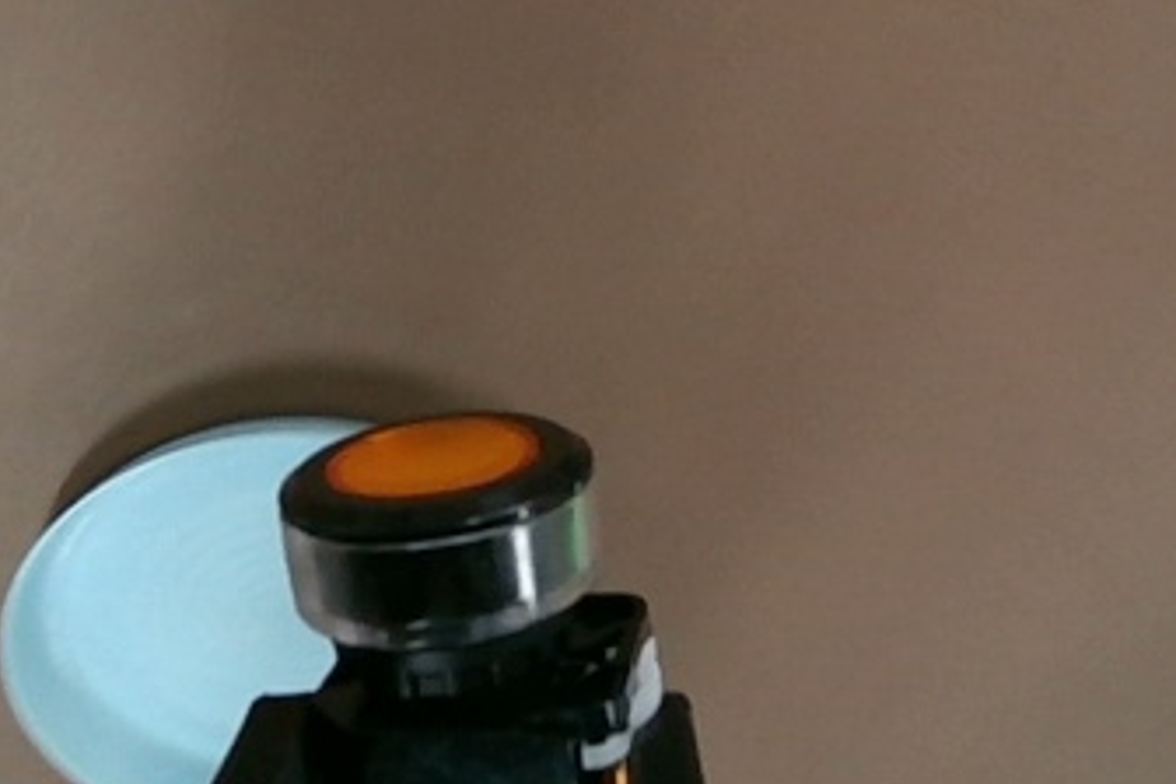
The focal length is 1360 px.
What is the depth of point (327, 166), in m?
0.382
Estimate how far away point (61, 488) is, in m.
0.426
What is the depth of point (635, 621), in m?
0.158
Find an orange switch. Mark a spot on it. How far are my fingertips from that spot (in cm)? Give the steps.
Where the fingertips would meet: at (472, 769), depth: about 16.4 cm
Orange switch: at (446, 516), depth: about 14.5 cm
Ahead = object depth - fingertip depth = 14.5 - 16.4 = -1.9 cm
Right of the fingertips: about -0.1 cm
Down from the fingertips: about -3.5 cm
Total distance = sqrt(ahead^2 + right^2 + down^2) = sqrt((-1.9)^2 + (-0.1)^2 + (-3.5)^2) = 4.0 cm
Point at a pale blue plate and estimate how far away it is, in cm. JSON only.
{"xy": [145, 610], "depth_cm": 45.2}
